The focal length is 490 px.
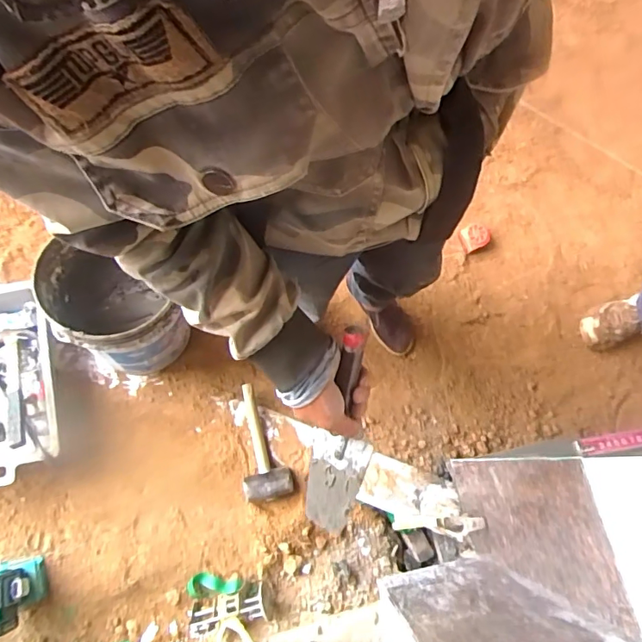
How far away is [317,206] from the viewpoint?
1.382ft

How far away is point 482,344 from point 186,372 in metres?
0.83

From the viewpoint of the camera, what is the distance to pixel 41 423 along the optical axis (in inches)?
48.81

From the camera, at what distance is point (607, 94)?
1657mm

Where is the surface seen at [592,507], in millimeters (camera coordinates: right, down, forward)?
(339, 234, 627)

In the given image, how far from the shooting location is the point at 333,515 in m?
0.67

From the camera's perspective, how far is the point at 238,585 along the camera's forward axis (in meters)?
1.22

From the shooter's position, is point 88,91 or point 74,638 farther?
point 74,638

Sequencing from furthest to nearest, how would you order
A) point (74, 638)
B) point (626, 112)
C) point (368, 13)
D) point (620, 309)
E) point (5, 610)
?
point (626, 112)
point (620, 309)
point (74, 638)
point (5, 610)
point (368, 13)

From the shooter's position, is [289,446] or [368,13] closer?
[368,13]

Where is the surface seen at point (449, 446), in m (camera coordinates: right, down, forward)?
(0.340, 0.335, 1.324)

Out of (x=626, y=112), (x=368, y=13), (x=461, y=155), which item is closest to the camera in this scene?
(x=368, y=13)

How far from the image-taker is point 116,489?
1.29 m

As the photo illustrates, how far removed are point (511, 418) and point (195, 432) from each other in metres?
0.85

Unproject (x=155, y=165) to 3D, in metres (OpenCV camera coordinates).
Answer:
(-0.082, -0.077, 0.244)

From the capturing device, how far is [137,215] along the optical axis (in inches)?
10.01

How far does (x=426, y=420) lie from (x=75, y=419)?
3.027 feet

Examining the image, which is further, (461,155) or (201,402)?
(201,402)

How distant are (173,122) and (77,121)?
4.1 centimetres

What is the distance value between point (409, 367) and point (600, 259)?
2.190 feet

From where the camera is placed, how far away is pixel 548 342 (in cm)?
139.9

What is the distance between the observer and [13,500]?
1294 millimetres

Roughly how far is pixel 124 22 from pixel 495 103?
0.952ft
